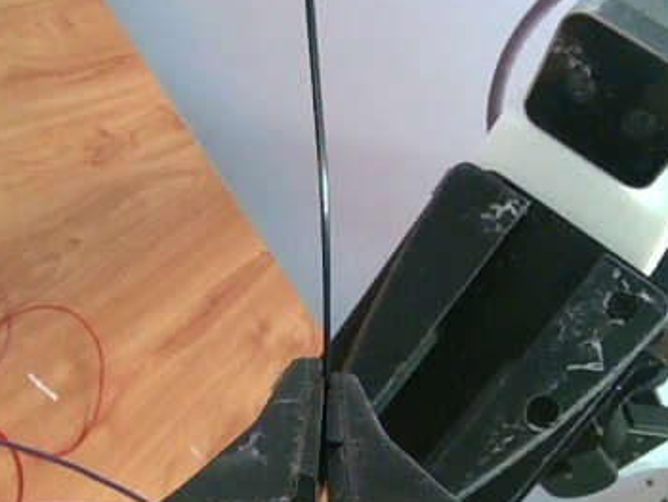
### In terms of depth, which comes first from the camera: pixel 644,84 or pixel 317,346? Format: JSON
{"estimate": "pixel 644,84"}

### Between pixel 254,262 and pixel 354,493, what's closest to the camera? Format: JSON
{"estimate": "pixel 354,493"}

### Depth reading at pixel 466,71? (in centimeters) Format: JSON
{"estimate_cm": 77.9}

### Which has the larger distance to the camera, pixel 520,497 or pixel 340,54? Format: JSON
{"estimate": "pixel 340,54"}

### How far is pixel 254,262 located from pixel 340,54? (in centimeters) Format: JSON
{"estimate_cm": 24.1}

### Calculate the distance from pixel 520,497 to pixel 644,84. (in centimeters) Format: JSON
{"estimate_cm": 11.1}

